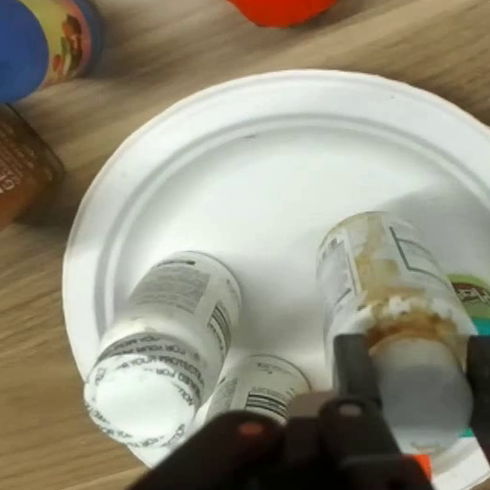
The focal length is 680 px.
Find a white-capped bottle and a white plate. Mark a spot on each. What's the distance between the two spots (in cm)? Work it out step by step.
White-capped bottle: pixel (166, 342), depth ≈ 23.8 cm
White plate: pixel (290, 148), depth ≈ 27.2 cm
Gap in the image plane ≈ 8.6 cm
Depth gap = 27.2 - 23.8 = 3.4 cm
Straight-line distance = √(gap in the image plane² + depth gap²) = √(8.6² + 3.4²) = 9.2 cm
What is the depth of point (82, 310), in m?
0.297
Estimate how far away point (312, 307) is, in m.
0.306
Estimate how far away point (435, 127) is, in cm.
24.9
